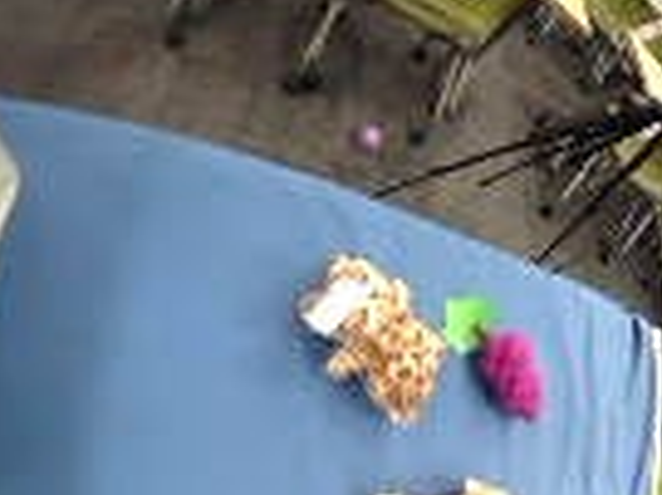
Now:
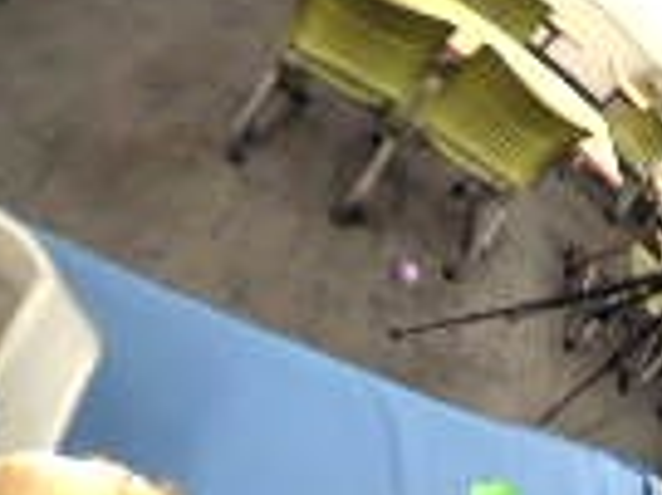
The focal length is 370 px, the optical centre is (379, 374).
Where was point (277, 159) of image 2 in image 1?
[218, 37]
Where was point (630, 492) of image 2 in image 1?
[618, 329]
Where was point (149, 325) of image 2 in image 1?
[67, 150]
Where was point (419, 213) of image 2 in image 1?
[378, 78]
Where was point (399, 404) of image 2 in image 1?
[352, 205]
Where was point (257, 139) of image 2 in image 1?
[195, 19]
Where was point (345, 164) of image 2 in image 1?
[293, 34]
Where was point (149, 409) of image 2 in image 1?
[68, 229]
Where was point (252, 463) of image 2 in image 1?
[183, 270]
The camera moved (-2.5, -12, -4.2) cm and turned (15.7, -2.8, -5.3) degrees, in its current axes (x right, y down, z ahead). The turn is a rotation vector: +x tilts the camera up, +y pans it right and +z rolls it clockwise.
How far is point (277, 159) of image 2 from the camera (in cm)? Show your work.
Same point in image 1: (218, 37)
Lens distortion: too large to triangulate
Depth by eye ≈ 140.7 cm
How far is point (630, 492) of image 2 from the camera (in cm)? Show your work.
Same point in image 1: (618, 329)
Lens distortion: too large to triangulate
Depth by eye ≈ 66.1 cm
